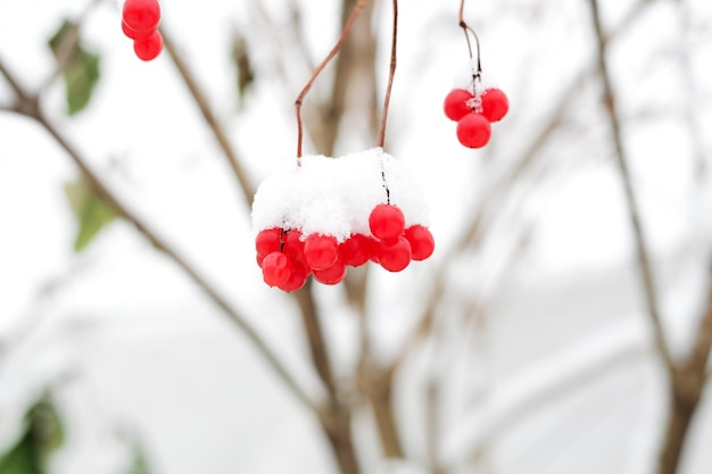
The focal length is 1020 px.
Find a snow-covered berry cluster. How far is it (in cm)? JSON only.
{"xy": [339, 218], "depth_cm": 27.6}
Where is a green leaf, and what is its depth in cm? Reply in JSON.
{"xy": [75, 66], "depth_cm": 43.5}
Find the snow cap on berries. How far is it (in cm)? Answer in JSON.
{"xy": [337, 193], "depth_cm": 27.6}
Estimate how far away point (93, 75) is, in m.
0.44
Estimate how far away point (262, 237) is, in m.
0.28
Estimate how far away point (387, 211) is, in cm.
27.4
